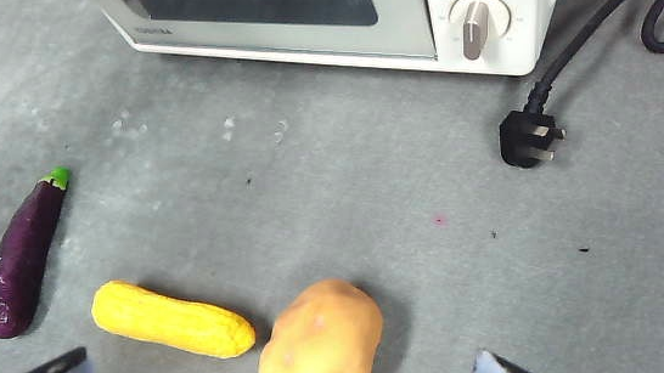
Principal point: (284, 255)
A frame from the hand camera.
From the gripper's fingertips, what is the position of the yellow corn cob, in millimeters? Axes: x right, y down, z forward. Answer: (-110, 14, 258)
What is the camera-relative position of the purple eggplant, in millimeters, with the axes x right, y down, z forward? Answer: (-222, 21, 451)
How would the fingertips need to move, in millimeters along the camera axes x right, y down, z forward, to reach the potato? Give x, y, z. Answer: (18, 33, 176)
